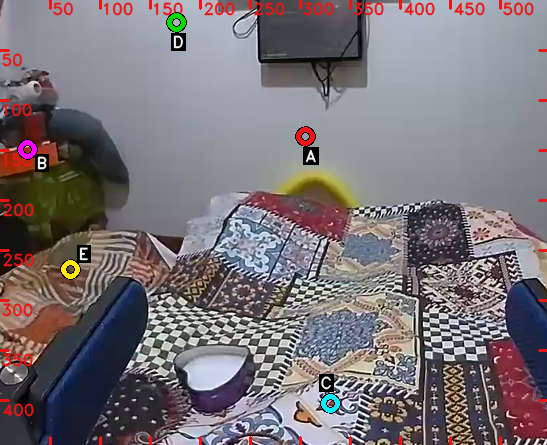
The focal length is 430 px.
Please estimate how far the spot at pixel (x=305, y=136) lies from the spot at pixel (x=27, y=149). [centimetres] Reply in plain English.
Close to 113 cm.
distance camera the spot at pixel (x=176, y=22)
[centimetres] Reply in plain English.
About 161 cm from the camera.
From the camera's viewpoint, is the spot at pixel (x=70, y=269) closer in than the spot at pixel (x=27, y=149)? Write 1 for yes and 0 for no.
1
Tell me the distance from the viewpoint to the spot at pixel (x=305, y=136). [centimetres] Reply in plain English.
Close to 163 cm.
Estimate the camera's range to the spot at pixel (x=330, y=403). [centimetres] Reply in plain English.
That's 41 cm.
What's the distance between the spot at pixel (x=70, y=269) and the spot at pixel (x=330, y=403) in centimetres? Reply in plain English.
They're about 102 cm apart.
